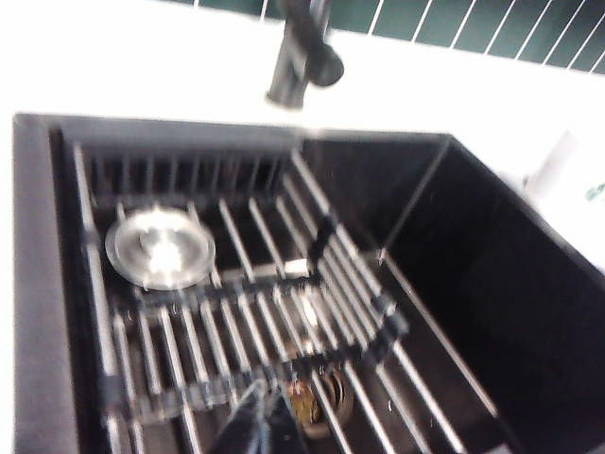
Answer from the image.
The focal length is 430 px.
**What is the depth value of the round metal strainer at column 160, row 248?**
About 13.9 inches

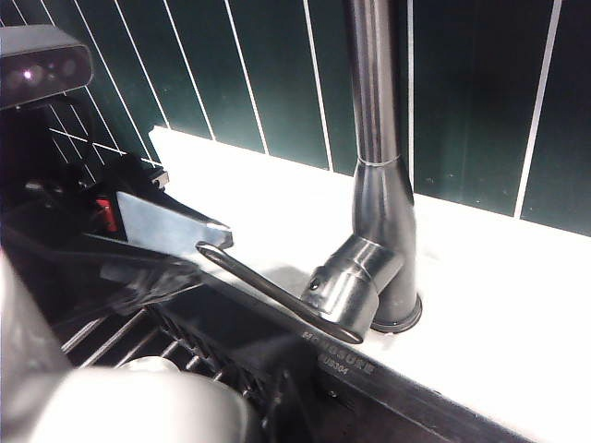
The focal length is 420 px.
**What is the depth value of the spot at pixel column 192, row 307?**
About 14.2 inches

